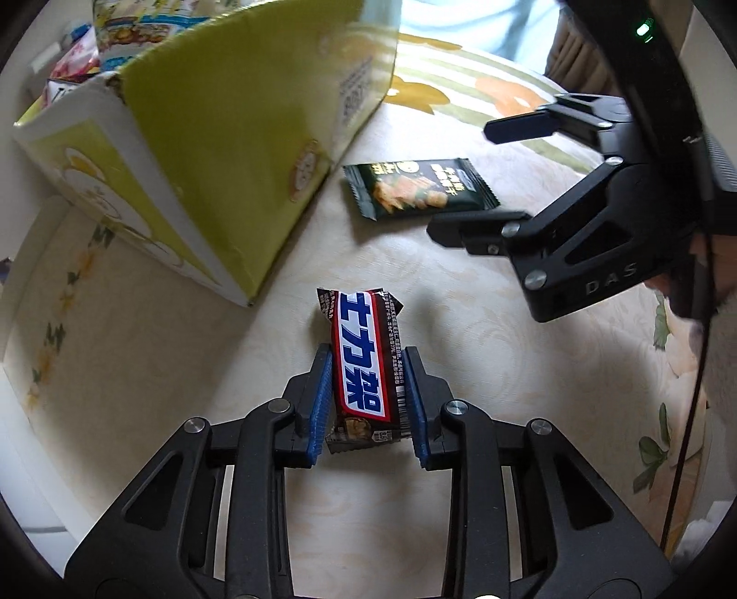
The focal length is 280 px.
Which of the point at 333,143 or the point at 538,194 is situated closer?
the point at 333,143

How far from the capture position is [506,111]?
569 millimetres

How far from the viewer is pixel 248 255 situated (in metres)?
0.113

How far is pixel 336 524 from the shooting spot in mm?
96

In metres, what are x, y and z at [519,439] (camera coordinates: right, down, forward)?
(0.045, 0.046, 0.065)

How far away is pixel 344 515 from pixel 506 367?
0.365ft

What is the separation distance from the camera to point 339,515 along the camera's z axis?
0.321ft

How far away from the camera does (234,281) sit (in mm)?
111

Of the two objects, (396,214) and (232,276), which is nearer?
(232,276)

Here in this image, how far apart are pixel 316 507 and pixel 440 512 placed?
0.059 metres

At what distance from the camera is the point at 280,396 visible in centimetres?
12.2

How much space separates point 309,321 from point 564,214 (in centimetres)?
12.4

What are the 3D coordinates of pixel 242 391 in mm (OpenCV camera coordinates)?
(-61, 53, 122)

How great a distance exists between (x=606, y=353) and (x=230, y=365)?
9.04 inches

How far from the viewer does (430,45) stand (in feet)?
2.347

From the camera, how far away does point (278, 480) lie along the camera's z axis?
5.8 centimetres

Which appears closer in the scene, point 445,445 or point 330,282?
point 445,445
